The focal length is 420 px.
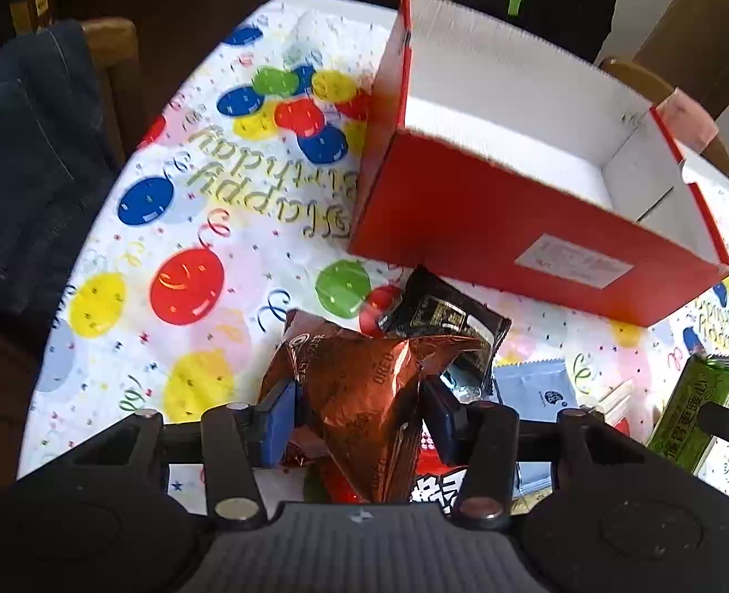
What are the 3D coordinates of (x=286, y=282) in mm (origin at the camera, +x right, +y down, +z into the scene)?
(-47, -9, 251)

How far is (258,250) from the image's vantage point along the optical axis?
0.255 meters

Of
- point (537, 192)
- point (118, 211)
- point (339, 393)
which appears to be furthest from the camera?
point (118, 211)

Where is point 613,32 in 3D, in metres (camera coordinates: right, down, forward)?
(1.337, -1.394, 1.585)

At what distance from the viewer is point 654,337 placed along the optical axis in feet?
1.027

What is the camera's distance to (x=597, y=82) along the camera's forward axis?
0.325 m

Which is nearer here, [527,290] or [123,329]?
[123,329]

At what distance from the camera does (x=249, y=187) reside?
0.278m

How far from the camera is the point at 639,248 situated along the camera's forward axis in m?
0.218

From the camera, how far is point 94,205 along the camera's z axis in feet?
1.302

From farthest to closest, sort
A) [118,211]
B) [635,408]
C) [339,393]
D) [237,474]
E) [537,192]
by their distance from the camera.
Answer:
[635,408] > [118,211] > [537,192] > [339,393] > [237,474]

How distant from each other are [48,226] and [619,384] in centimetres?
56.3

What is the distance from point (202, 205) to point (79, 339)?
0.120 m

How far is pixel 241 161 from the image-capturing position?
286 mm

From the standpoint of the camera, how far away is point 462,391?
0.240m

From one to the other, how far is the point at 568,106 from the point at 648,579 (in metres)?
0.430

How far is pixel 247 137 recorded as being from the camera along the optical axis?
0.980ft

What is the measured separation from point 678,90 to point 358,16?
781mm

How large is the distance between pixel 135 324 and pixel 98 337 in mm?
25

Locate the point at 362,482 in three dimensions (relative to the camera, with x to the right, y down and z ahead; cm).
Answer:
(0.0, 6.2, 13.0)

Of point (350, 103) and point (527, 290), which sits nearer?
point (527, 290)

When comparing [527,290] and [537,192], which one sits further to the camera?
[527,290]

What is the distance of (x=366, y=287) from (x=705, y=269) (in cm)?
24.6
